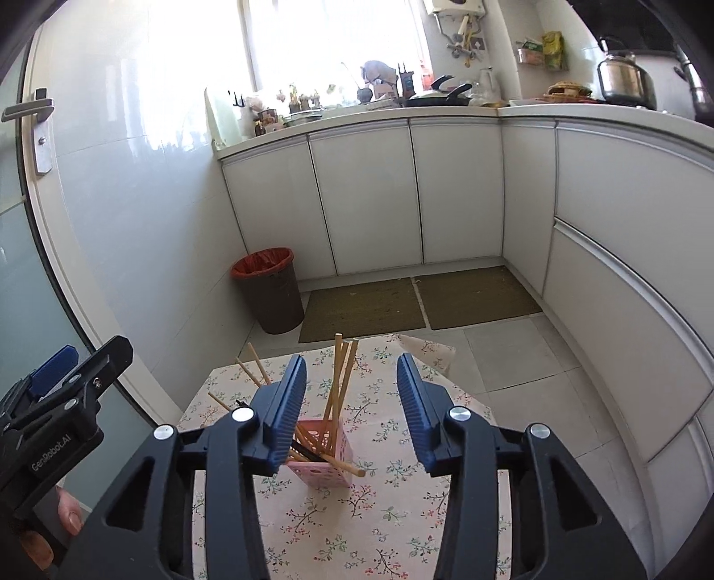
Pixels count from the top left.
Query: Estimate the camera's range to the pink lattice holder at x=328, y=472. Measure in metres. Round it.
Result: Looks like 0.31 metres.
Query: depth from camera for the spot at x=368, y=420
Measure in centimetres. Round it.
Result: Looks like 44 centimetres.
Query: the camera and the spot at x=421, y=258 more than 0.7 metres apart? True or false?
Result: True.
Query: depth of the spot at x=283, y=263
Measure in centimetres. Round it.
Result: Around 99 centimetres.
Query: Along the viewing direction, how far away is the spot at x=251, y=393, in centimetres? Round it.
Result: 53 centimetres, roughly.
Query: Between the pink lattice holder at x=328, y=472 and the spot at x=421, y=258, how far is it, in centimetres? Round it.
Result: 107 centimetres
